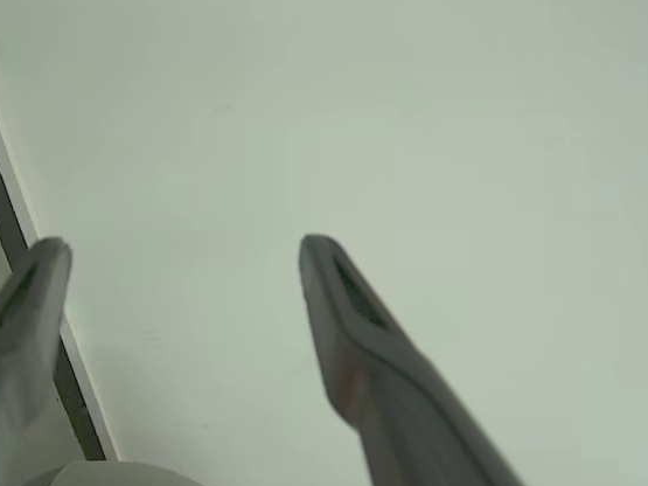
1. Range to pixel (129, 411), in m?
0.967
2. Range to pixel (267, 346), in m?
0.903
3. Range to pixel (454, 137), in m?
0.752
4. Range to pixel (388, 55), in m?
0.694
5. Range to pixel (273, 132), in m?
0.732
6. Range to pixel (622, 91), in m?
0.737
